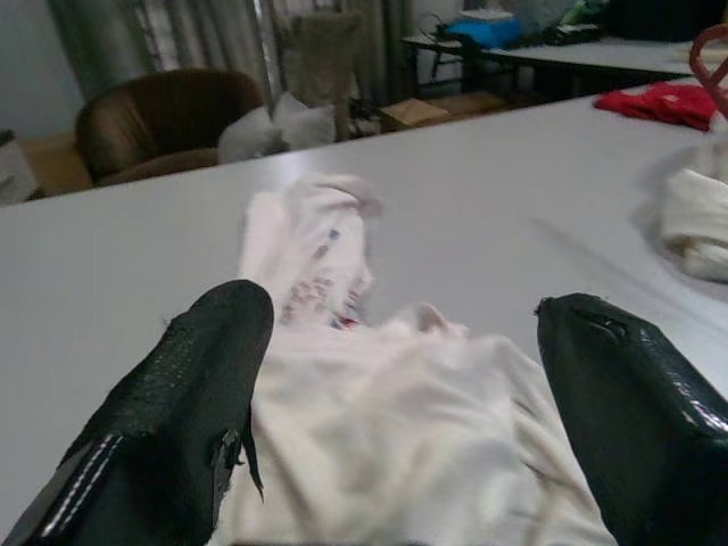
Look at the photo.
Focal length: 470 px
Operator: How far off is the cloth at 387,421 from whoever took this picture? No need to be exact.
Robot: 19 cm.
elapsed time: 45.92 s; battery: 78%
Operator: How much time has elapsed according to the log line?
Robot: 45.92 s
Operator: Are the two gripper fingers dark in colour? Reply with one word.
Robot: Yes
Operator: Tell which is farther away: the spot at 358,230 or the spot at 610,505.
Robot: The more distant is the spot at 358,230.
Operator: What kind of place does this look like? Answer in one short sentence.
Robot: It looks like a room with a large pale table in front and chairs and curtains behind it.
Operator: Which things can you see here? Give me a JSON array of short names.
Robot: ["white cloth with printed marks", "red cloth", "off-white bundled cloth", "pale table", "brown armchair", "curtains", "blue object on a back table", "black gripper fingers"]
